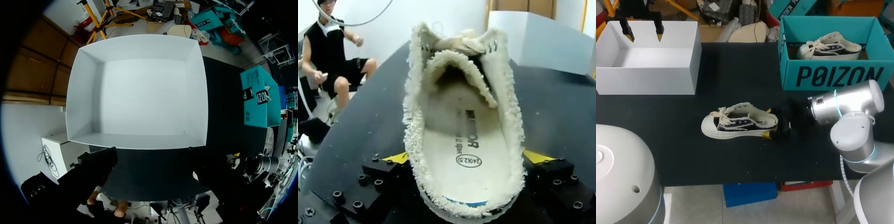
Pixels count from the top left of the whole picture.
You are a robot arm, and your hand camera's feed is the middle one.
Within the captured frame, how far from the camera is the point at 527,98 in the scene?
0.669ft

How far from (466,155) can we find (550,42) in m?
0.37

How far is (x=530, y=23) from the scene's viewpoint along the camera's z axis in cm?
24.7

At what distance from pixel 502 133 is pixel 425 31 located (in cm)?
10.5

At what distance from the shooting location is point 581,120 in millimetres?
151

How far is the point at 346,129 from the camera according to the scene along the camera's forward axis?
0.15 m

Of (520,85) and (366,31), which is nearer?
(520,85)

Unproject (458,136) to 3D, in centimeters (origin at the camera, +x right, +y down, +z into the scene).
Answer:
(0.8, 1.8, 10.9)

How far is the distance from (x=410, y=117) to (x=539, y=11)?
1.70 meters

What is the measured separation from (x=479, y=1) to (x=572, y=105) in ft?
4.70

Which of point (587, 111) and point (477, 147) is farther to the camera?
point (587, 111)

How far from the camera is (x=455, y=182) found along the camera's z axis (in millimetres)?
77

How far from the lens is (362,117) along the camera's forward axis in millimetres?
173

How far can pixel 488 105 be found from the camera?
12.7 centimetres

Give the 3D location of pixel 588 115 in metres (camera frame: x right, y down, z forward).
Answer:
(0.237, 0.013, 0.158)

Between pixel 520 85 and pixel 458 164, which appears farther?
pixel 520 85

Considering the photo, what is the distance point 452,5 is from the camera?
1.15 metres
